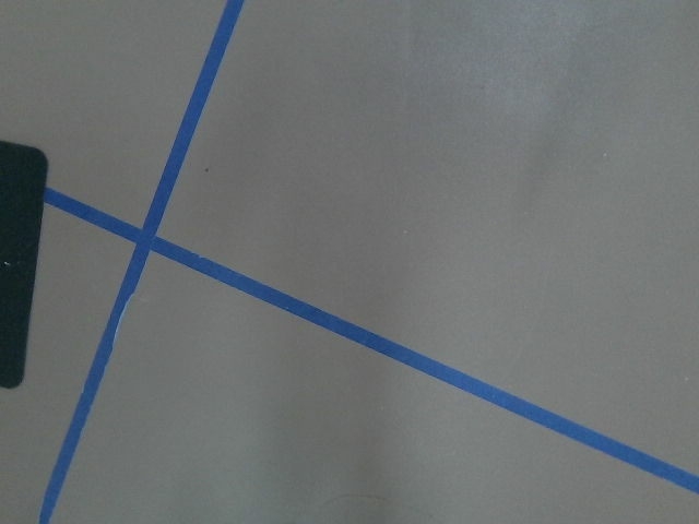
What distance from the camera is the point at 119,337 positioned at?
13.19 inches

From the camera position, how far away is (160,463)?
34.2 cm

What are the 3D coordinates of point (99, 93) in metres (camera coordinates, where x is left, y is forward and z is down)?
(0.158, 0.318, -0.105)

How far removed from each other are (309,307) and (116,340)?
5.25 inches

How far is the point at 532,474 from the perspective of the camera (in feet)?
1.030

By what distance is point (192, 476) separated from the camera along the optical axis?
0.340 m

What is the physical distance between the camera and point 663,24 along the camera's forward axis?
27.7 cm

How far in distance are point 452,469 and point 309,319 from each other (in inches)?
5.19

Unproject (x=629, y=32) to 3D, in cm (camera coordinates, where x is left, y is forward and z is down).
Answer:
(-15.6, 28.0, -12.7)

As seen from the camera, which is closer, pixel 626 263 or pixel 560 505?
pixel 626 263

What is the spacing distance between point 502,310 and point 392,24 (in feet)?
0.595

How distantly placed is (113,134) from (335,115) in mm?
143

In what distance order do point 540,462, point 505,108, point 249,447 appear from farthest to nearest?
point 249,447, point 540,462, point 505,108

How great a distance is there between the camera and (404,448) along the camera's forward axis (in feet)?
1.055

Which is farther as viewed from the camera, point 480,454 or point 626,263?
point 480,454

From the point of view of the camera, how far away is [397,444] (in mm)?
322

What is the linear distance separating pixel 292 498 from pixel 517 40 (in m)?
0.317

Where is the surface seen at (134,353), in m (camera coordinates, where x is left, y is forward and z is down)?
(0.143, 0.335, 0.062)

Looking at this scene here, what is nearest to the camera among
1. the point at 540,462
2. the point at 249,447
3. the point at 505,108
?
the point at 505,108

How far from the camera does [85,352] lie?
1.112 ft

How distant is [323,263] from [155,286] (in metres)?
0.112

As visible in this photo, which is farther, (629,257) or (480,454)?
(480,454)

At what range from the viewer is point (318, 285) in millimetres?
316
